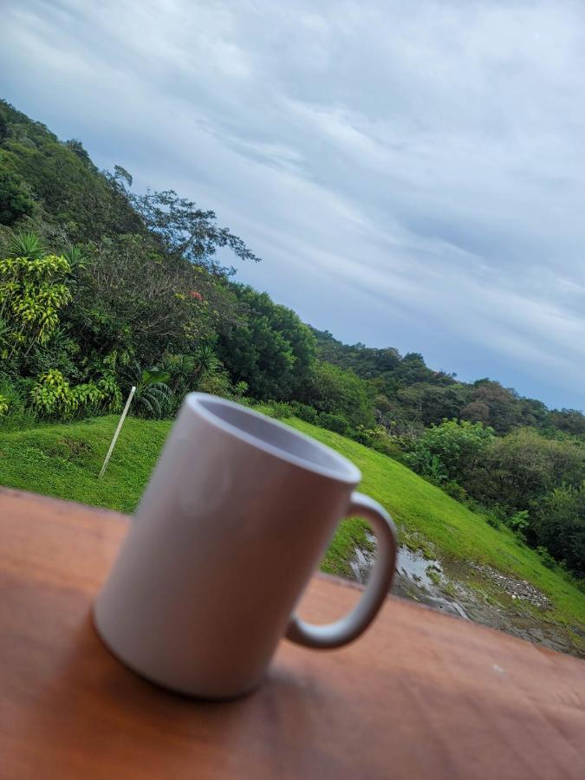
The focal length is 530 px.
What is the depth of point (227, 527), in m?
0.19
